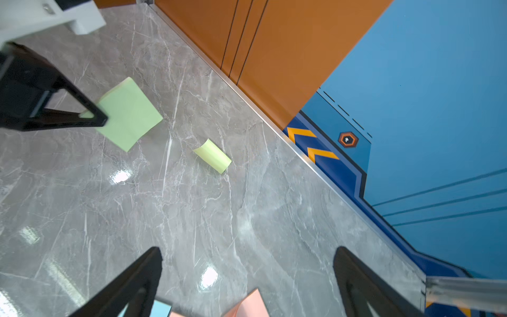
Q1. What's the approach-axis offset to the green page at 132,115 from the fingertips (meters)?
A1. Something like 0.187 meters.

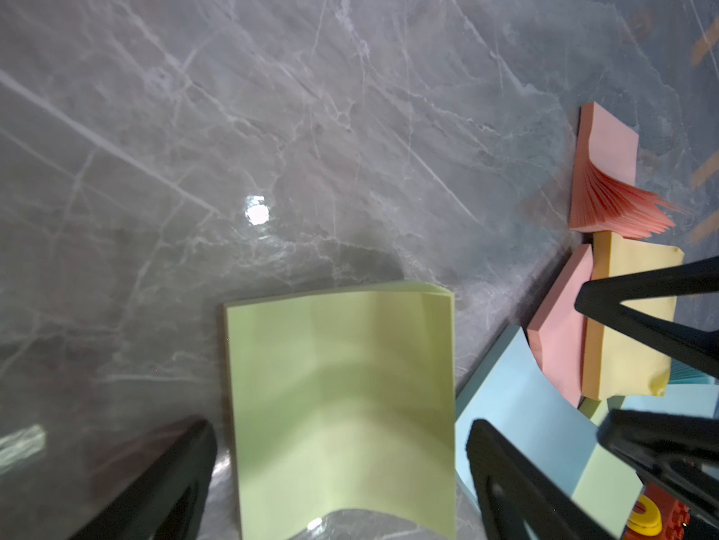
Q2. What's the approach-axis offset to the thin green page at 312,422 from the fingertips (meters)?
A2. Something like 0.008 meters.

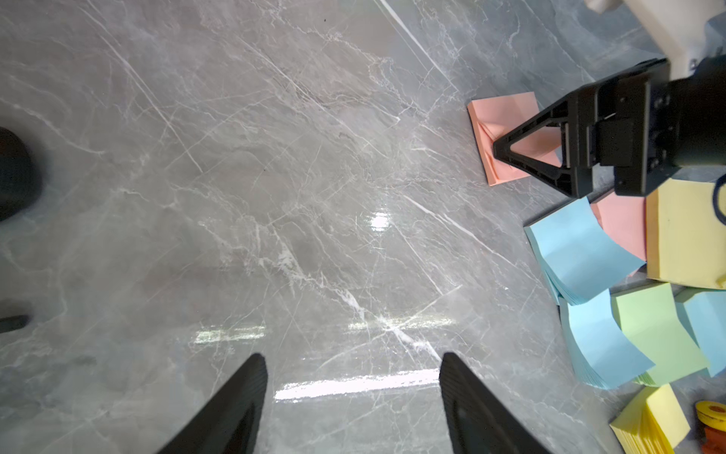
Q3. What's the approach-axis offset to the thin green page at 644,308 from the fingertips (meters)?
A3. Something like 0.128 meters.

